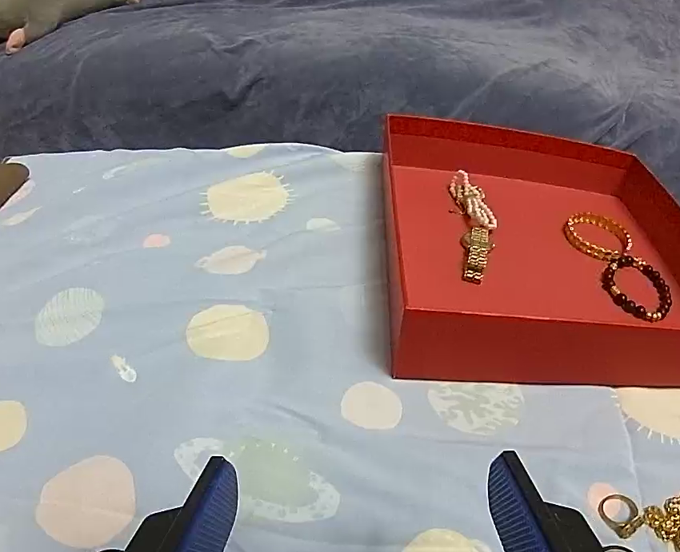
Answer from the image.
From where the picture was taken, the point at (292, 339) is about 26.4 centimeters away.
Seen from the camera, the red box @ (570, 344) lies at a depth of 22.7 centimeters.
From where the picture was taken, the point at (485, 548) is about 17.7 centimeters away.
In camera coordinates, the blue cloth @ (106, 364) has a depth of 24.0 centimeters.
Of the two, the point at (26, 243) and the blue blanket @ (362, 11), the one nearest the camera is the point at (26, 243).
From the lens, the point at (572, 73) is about 81.3 centimeters away.
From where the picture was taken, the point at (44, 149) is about 83.3 centimeters away.
